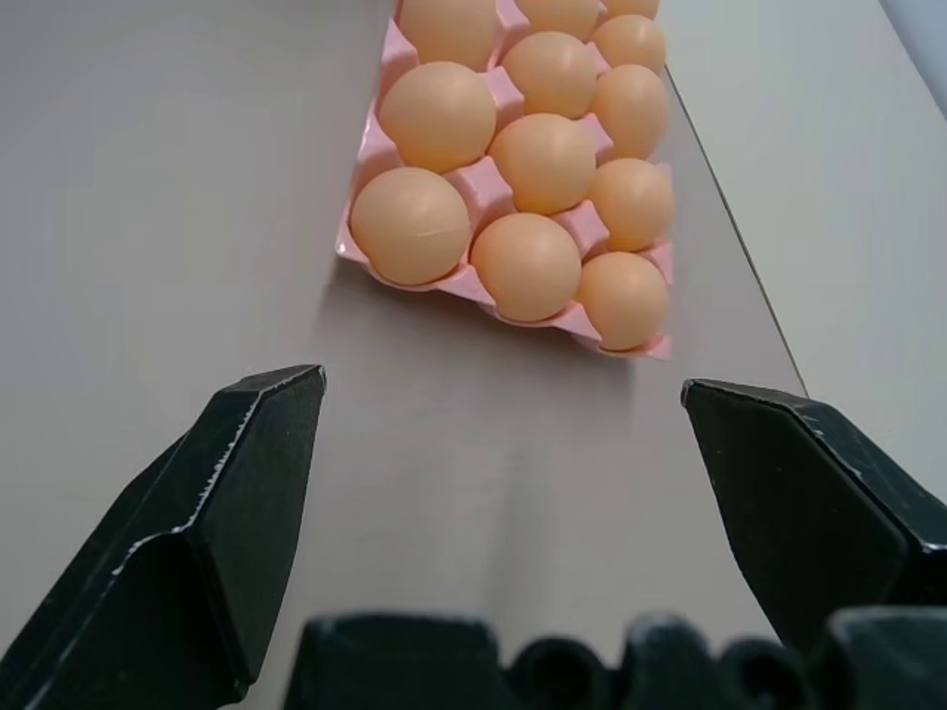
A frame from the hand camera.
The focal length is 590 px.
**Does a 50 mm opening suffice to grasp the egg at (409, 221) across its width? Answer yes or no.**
Yes.

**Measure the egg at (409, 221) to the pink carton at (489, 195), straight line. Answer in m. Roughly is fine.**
0.04

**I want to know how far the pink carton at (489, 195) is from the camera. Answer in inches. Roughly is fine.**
8

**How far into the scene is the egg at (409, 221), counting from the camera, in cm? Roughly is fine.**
19

